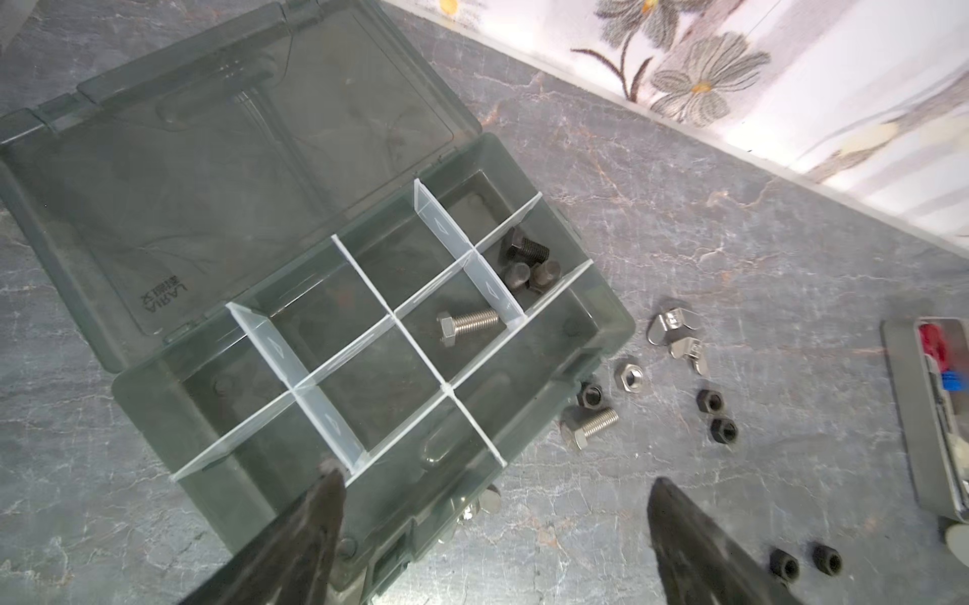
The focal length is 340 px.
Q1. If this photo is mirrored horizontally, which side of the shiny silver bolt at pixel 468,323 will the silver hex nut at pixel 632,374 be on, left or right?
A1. left

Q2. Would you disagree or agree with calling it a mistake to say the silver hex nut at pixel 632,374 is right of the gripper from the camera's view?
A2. disagree

